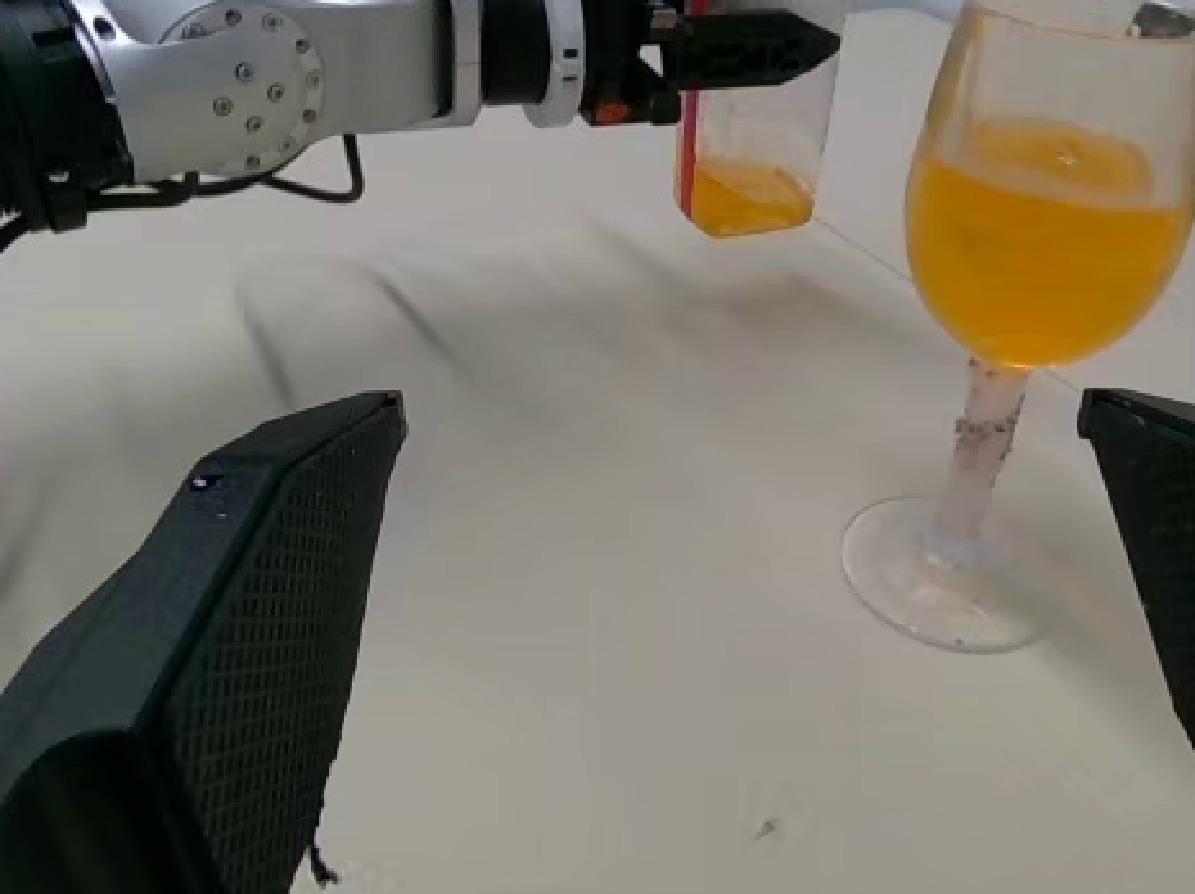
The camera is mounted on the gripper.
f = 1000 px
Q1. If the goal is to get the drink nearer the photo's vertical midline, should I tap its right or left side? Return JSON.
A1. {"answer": "right"}

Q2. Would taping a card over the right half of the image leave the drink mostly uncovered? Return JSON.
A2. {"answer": "no"}

